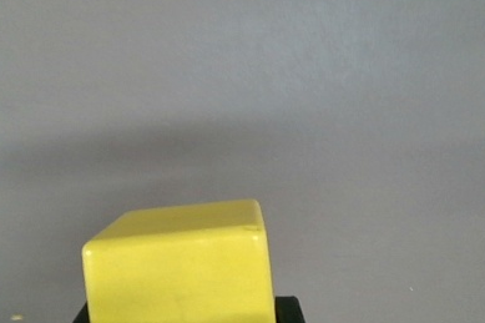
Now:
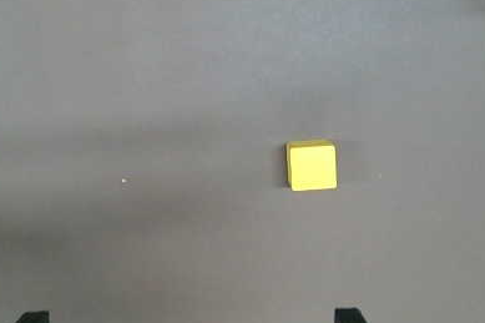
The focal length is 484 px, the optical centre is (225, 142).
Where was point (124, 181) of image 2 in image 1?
[13, 318]
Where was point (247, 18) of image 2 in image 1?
[183, 62]
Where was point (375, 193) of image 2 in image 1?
[399, 319]
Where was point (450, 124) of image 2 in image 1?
out of view
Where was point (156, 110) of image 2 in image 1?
[54, 209]
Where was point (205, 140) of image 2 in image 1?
hidden
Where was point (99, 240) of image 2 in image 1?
out of view
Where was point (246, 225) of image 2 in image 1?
out of view
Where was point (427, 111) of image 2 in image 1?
[471, 190]
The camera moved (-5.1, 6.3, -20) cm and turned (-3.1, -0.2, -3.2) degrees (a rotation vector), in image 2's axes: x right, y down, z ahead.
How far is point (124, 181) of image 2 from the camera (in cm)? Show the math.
Same point in image 1: (13, 318)
Lens distortion: small
Without the rotation = (13, 318) rotated by (3.1, 0.2, 3.2) degrees = (10, 277)
Parallax in x = 10 − 124 = -114 px
Pixels from centre = 10 − 225 = -215 px
Depth = (focal length × move right − pixels from centre × move ahead) / parallax = (484 × (-5.1) − (-215) × (-20)) / (-114) = (-2468.4 − 4300) / (-114) = -6768.4 / (-114) = 59.4 cm
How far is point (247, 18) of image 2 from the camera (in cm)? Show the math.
Same point in image 1: (183, 62)
Lens distortion: small
Without the rotation = (183, 62) rotated by (3.1, 0.2, 3.2) degrees = (190, 33)
Parallax in x = 190 − 247 = -57 px
Pixels from centre = 190 − 225 = -35 px
Depth = (focal length × move right − pixels from centre × move ahead) / parallax = (484 × (-5.1) − (-35) × (-20)) / (-57) = (-2468.4 − 700) / (-57) = -3168.4 / (-57) = 55.6 cm
